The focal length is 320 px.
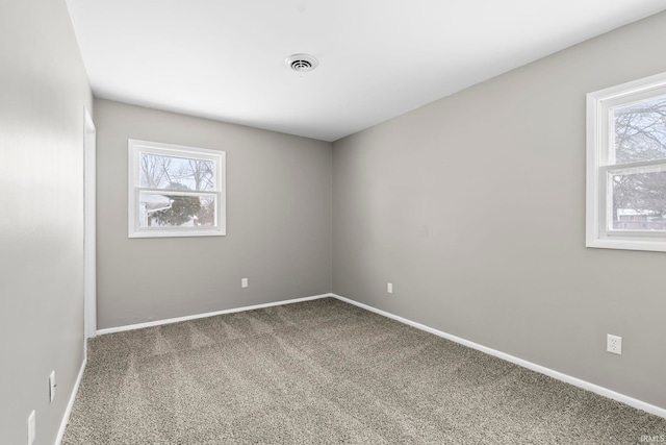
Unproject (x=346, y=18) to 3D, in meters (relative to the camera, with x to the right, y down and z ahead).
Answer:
(0.08, -1.28, 2.03)

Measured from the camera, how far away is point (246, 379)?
2398mm

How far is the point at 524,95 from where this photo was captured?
2.58 metres

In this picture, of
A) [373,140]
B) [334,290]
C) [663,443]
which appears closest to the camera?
[663,443]

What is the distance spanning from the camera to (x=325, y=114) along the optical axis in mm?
3750

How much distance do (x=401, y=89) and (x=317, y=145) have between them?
1978mm

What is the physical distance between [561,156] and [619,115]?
0.40 m

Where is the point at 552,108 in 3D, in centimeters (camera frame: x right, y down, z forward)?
(163, -85, 242)

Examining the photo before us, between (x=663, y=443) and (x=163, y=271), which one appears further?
(x=163, y=271)

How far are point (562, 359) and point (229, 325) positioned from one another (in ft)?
10.1

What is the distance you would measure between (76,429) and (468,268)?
3065 mm

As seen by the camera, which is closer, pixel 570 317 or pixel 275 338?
pixel 570 317

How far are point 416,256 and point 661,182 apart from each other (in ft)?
6.64

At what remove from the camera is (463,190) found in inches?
121

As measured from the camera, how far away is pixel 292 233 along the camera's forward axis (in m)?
4.62

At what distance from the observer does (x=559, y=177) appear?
94.0 inches

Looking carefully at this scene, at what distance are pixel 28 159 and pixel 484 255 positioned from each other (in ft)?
10.1

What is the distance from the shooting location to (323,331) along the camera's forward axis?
3422 mm

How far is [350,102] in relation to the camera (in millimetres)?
3418

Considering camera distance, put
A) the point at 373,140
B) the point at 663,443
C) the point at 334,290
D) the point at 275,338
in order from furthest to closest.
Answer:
1. the point at 334,290
2. the point at 373,140
3. the point at 275,338
4. the point at 663,443

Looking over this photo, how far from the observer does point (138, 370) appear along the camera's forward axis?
8.30 feet

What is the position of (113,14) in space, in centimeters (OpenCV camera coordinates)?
(-133, -127, 197)

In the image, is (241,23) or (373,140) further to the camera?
(373,140)
